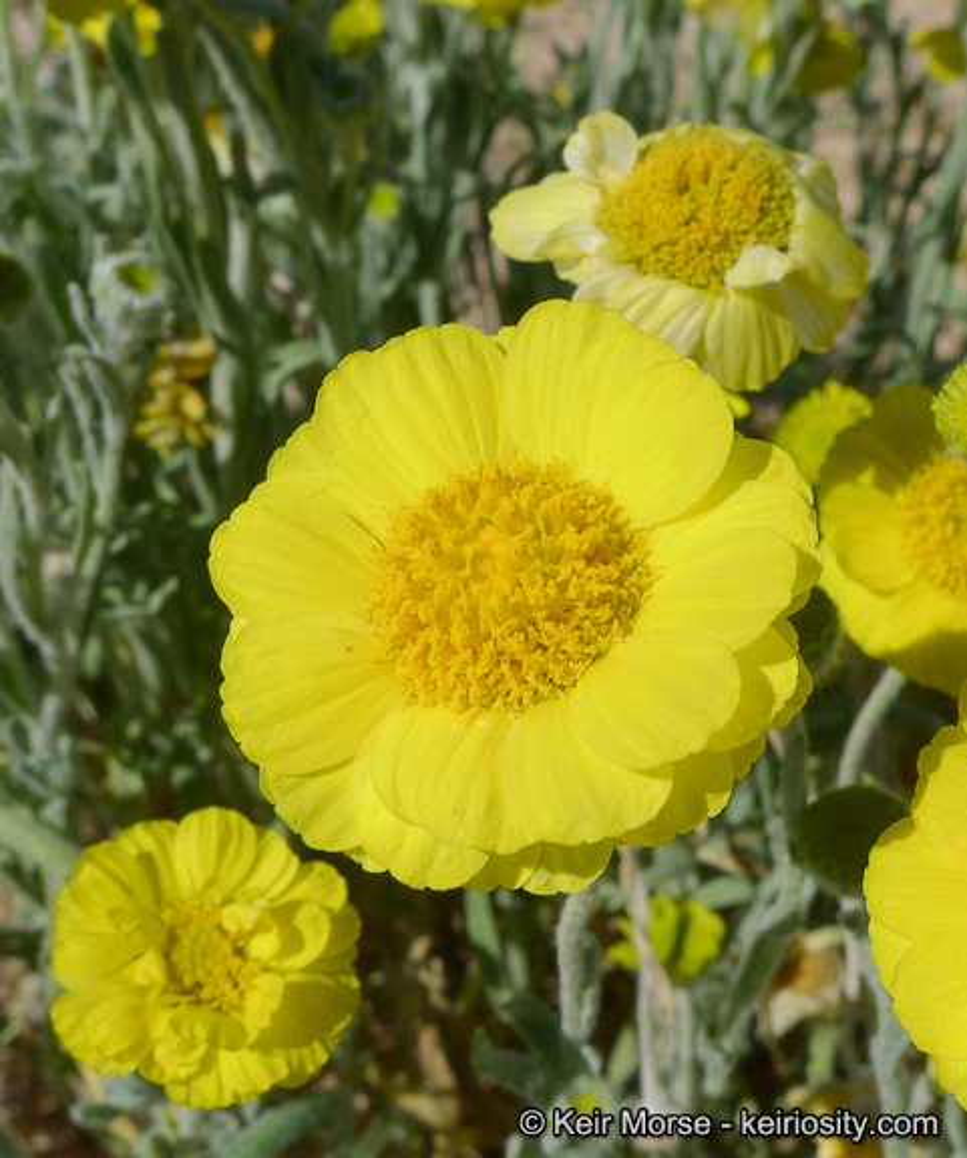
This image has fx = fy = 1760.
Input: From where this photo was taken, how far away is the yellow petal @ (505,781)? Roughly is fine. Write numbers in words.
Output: One hundred fourteen millimetres.
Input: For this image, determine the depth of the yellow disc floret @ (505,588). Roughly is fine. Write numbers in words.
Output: One hundred twenty-two millimetres.
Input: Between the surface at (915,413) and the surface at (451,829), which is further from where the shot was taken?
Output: The surface at (915,413).
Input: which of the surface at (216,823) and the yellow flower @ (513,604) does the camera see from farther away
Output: The surface at (216,823).
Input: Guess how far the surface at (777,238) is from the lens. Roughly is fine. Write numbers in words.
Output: One hundred forty-seven millimetres.
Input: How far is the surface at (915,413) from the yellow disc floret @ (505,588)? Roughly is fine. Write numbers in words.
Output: Forty-nine millimetres.
